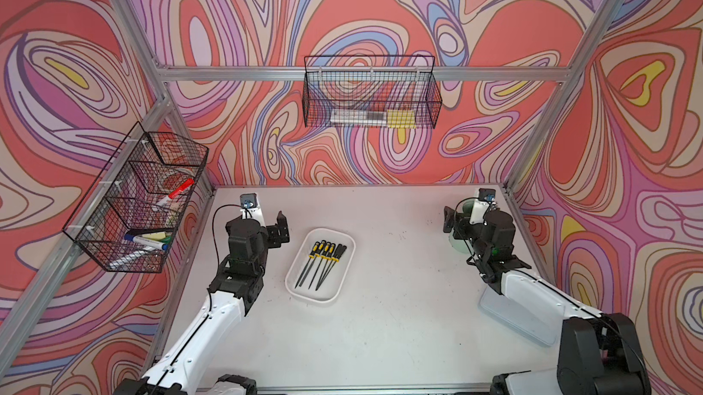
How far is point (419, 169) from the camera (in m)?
1.22
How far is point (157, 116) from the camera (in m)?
0.89
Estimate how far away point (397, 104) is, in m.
1.02
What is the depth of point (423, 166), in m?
1.21
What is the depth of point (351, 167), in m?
1.21
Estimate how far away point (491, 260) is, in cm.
68.4
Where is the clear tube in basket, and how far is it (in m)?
(379, 117), 0.832 m
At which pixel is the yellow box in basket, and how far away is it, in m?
(408, 117), 0.931 m
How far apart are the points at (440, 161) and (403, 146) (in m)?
0.16
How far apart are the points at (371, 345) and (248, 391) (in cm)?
33.6
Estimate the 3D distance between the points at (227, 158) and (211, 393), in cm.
81.6
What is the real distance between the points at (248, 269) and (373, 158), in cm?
71.2
